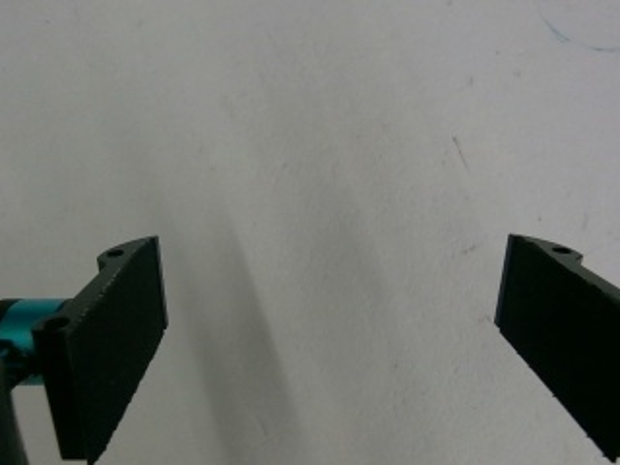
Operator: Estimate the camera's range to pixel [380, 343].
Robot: 16 centimeters
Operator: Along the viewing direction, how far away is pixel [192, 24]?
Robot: 16 centimeters
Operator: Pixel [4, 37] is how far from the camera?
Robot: 15 centimeters
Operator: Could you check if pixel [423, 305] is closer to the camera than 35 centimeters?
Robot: yes
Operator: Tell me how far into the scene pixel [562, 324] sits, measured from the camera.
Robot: 8 centimeters
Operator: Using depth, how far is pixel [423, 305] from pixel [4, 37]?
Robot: 19 centimeters
